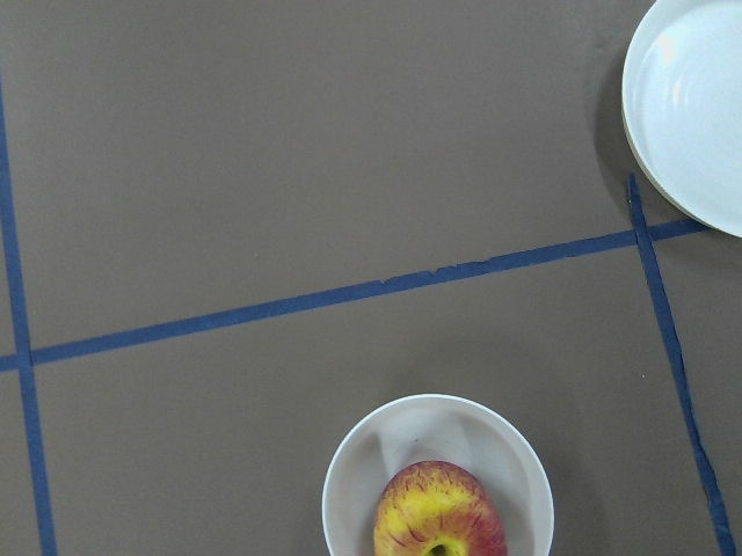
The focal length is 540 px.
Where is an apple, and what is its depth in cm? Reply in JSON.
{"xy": [434, 510], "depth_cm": 28.9}
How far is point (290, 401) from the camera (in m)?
0.349
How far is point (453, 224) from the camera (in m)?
0.358
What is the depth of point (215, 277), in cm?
36.1
